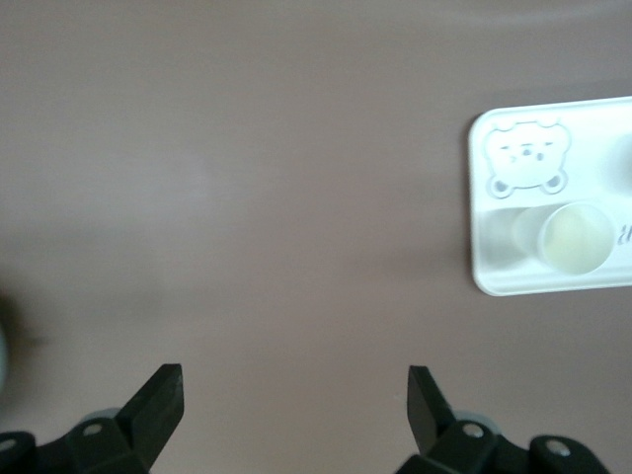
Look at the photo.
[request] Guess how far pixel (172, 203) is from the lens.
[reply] It's 472 millimeters away.
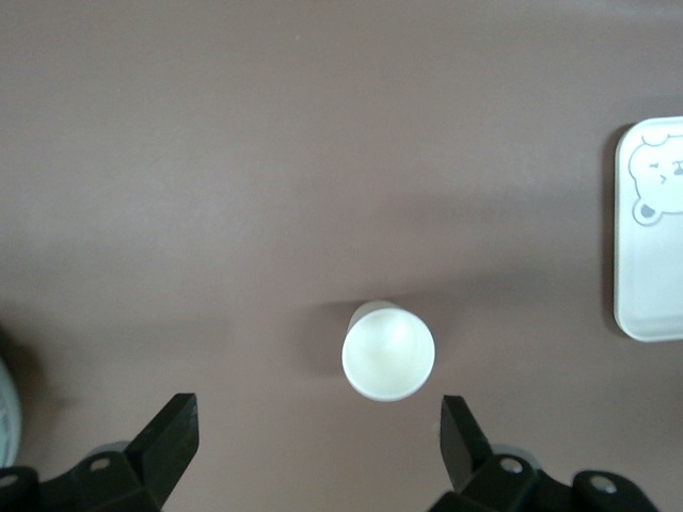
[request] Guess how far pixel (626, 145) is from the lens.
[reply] It's 403 millimeters away.
